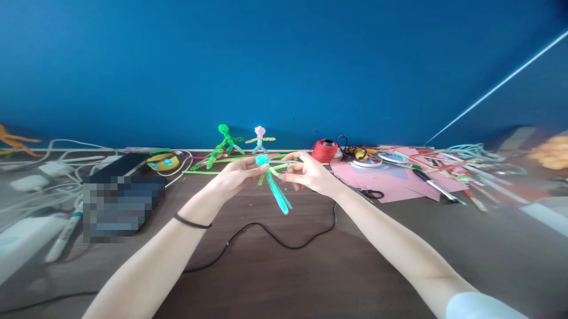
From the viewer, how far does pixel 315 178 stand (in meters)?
0.23

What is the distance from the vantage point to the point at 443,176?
43.5 cm

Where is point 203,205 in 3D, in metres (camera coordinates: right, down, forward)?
(-0.109, 0.085, 0.205)

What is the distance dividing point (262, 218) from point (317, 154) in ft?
0.95

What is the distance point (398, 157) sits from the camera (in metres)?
0.51

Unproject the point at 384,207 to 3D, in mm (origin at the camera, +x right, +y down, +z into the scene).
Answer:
(267, 158, 359)

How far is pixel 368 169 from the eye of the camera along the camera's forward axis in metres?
0.45

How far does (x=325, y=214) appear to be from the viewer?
1.055 ft

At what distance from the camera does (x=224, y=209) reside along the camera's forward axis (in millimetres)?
309

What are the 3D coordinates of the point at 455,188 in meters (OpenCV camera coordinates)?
(0.503, 0.105, 0.403)

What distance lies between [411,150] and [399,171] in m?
0.16

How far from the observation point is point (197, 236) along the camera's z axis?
0.678ft

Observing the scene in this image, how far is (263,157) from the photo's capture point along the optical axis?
10.41 inches

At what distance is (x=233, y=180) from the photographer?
0.22 metres

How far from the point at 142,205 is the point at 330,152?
19.60 inches
